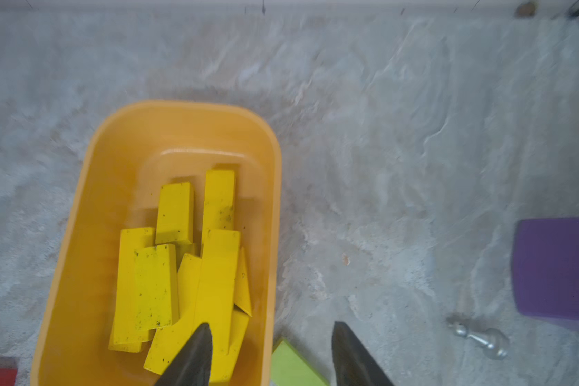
Operator: If the robot visits the lime-green block located at (294, 376) first and then the yellow building block located at (174, 209), which way does it travel between them, right or left?
Robot: left
Operator: To set a cup down right next to the yellow building block located at (174, 209), which side of the image should it go on, left or right?
Robot: left
